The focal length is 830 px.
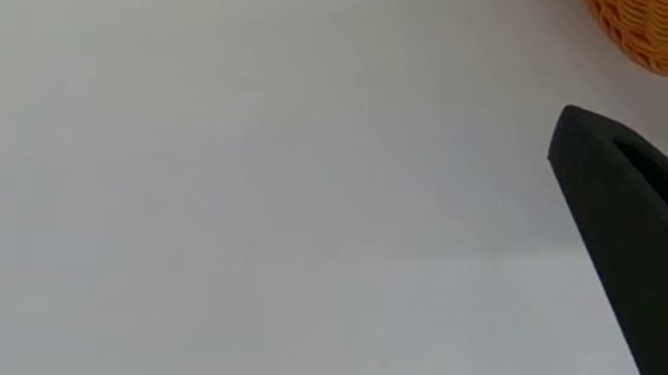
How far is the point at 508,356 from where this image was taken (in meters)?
0.330

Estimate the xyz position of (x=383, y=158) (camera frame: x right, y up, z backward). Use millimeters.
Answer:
(21, 14, -396)

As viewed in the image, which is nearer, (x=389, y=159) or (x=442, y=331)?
(x=442, y=331)

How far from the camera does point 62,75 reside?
1.399ft

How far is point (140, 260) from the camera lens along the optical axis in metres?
0.350

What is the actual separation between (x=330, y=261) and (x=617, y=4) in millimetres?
193

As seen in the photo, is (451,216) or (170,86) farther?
(170,86)

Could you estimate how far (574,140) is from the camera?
12.6 cm

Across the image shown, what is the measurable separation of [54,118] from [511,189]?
8.76 inches

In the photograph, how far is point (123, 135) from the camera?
15.70 inches

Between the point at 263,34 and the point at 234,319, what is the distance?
0.603 ft

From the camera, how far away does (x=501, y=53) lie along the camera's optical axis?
0.451m

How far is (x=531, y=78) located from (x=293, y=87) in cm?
11.9

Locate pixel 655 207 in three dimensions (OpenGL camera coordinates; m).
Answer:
(0.037, -0.002, -0.104)

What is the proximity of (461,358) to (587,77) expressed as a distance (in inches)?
7.14

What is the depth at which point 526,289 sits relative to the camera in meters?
0.351

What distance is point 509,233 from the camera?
37.1 cm

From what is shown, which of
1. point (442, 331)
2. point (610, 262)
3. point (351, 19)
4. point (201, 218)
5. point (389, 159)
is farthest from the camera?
point (351, 19)

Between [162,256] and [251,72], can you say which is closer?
[162,256]

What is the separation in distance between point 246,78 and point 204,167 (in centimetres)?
6.6

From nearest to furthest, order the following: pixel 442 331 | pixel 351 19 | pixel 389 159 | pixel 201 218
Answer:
1. pixel 442 331
2. pixel 201 218
3. pixel 389 159
4. pixel 351 19

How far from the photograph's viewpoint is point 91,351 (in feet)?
1.046

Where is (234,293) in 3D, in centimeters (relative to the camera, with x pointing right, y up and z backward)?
(-4.2, -4.4, -34.2)
